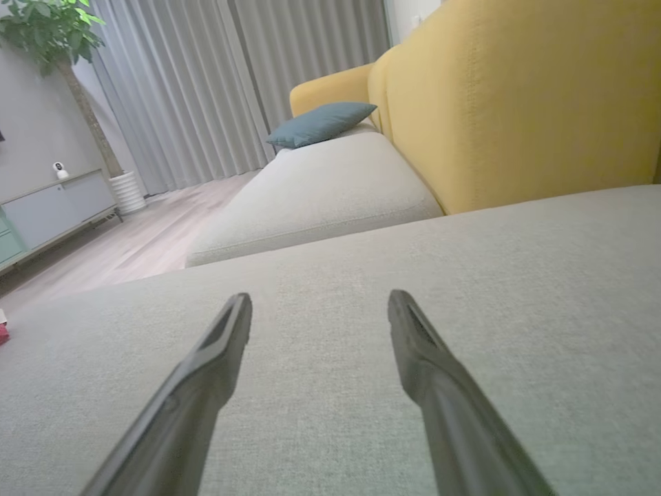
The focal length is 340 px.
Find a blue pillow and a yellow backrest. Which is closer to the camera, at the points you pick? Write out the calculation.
Blue pillow: at (316, 126), depth: about 164.7 cm
Yellow backrest: at (521, 88), depth: about 47.2 cm
Depths: 47.2 < 164.7
Answer: yellow backrest
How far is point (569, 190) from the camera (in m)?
0.53
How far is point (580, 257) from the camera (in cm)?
28.8
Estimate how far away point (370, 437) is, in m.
0.19
